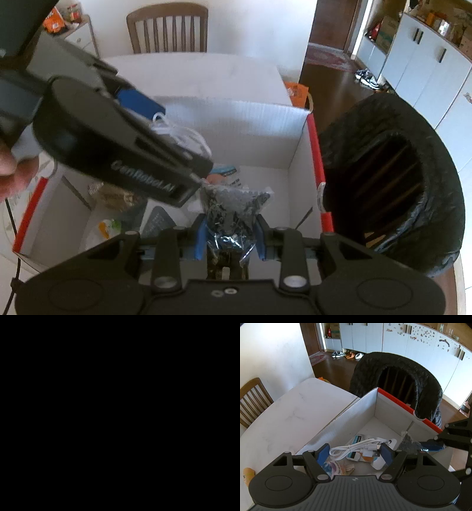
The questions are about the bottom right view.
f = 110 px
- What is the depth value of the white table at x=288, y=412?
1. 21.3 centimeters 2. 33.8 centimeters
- 2
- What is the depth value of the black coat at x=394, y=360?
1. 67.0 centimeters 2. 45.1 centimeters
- 2
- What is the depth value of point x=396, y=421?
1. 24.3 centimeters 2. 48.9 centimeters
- 1
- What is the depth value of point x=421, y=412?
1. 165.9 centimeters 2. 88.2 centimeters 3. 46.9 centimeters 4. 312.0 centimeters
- 3
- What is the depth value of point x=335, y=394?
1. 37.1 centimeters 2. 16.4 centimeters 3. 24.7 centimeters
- 1
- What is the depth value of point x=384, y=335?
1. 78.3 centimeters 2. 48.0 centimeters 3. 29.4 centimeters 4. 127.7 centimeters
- 4
